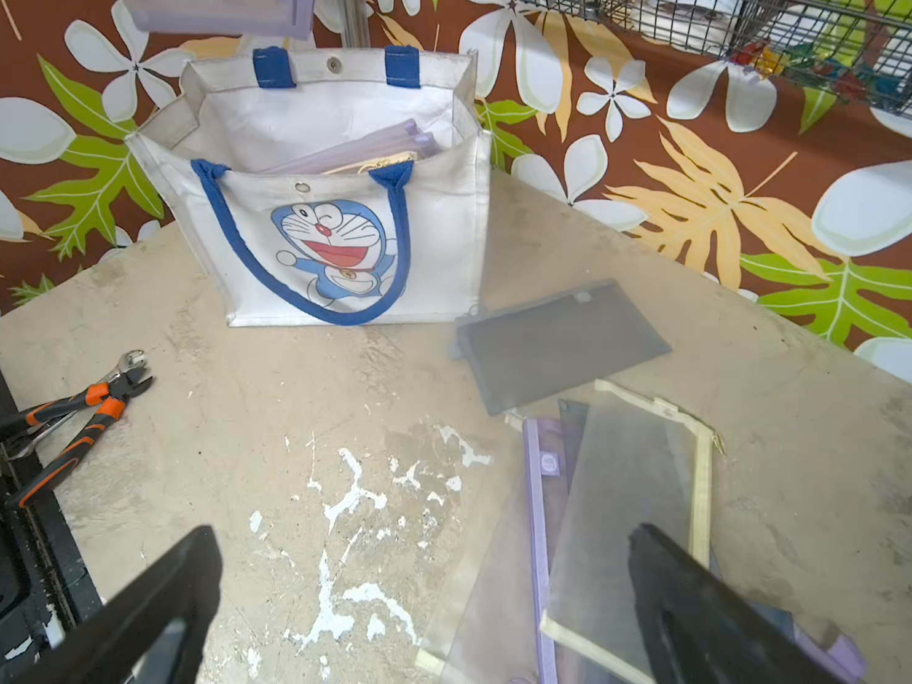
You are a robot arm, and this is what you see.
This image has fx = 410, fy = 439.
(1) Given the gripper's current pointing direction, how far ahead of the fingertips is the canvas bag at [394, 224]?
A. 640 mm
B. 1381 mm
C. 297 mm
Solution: C
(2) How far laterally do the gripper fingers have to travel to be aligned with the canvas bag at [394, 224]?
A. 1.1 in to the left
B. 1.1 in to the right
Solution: A
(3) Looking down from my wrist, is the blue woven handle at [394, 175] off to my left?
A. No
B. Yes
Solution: B
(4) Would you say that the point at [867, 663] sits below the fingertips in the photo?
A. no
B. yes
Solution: B
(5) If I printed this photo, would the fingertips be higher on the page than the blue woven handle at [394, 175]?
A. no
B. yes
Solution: A
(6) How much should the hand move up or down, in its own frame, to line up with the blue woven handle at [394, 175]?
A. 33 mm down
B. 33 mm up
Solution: B
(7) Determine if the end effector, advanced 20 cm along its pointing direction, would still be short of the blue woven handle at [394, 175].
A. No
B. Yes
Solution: B
